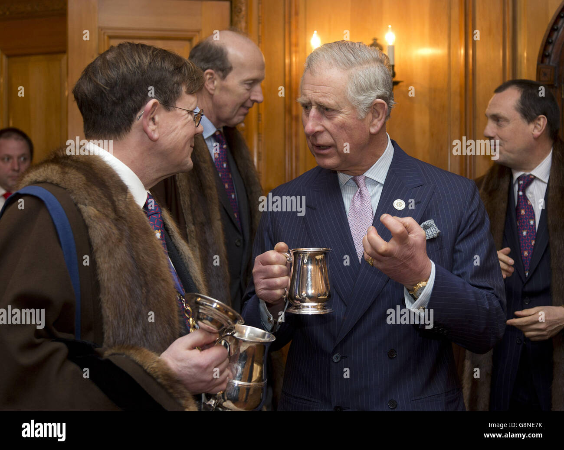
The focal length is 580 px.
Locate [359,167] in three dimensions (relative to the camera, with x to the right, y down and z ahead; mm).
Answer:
(260, -192, 1938)

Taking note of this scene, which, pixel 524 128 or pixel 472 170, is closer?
pixel 524 128

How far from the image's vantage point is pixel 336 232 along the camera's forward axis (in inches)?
73.8

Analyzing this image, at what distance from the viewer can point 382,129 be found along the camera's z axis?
194 cm

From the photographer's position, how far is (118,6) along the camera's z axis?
13.1 feet

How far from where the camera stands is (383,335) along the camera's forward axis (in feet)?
5.76

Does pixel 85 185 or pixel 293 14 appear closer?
pixel 85 185

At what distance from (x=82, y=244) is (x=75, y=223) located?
5 centimetres

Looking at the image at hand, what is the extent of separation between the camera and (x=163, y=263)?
61.3 inches

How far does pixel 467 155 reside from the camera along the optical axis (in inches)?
168

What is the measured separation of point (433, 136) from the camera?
4.33 m

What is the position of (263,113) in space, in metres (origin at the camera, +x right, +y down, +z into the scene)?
(-0.13, -0.82, 4.29)

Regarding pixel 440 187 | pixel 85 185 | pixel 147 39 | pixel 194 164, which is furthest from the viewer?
pixel 147 39

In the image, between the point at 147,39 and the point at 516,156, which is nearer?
the point at 516,156

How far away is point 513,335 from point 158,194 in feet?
6.01

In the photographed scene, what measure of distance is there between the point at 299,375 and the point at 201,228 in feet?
3.51

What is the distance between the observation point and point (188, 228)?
2.66 metres

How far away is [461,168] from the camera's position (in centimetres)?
429

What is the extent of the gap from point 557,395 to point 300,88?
1871 millimetres

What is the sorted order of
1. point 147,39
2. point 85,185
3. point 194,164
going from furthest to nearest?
point 147,39
point 194,164
point 85,185

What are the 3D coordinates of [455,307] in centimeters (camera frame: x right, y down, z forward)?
(48, 23, 162)

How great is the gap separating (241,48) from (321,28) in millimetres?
1381

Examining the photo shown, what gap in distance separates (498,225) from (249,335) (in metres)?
1.88
